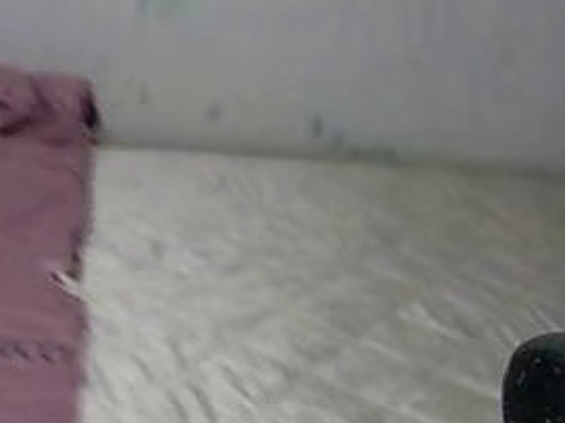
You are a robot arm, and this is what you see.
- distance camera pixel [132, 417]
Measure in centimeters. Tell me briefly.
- Measured from the camera, pixel [132, 417] is 72.2 centimeters away.
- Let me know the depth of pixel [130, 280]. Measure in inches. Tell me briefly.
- Pixel [130, 280] sits 37.3 inches from the camera.
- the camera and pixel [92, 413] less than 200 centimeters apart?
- yes
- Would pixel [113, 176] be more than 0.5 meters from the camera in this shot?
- yes
